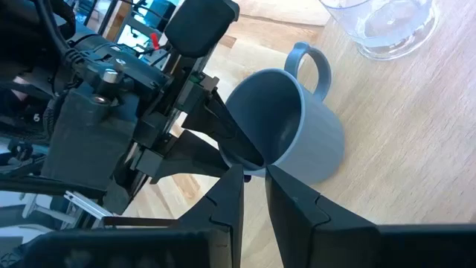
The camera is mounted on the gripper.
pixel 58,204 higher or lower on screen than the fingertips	Lower
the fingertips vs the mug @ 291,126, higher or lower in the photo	Lower
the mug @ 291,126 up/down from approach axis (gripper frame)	Down: 2.4 cm
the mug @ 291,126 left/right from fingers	Right: 4.5 cm
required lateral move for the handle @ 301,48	Right
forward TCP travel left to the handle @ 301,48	11.1 cm
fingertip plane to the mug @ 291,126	13.6 cm
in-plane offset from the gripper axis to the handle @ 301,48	Right: 4.1 cm, then up: 5.1 cm
